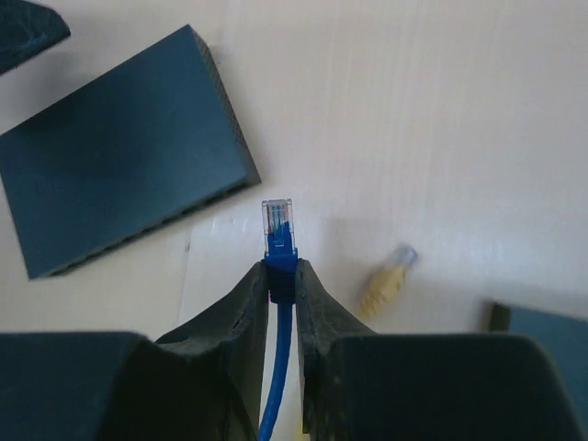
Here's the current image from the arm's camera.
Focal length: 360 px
Q1. How far does the camera sit from the loose yellow plug near x=388, y=279?
A1. Approx. 7.5 inches

Q2. Between the loose yellow plug near x=388, y=279 and the desk near x=413, y=110, how far is it?
A2. Approx. 3.9 inches

Q3. What's the as-the-crow-flies distance from the spot at pixel x=179, y=172 to the switch near x=120, y=156?
A3. Approx. 1.7 inches

Q4. depth of the spot at pixel x=194, y=297
A4. Approx. 9.1 inches

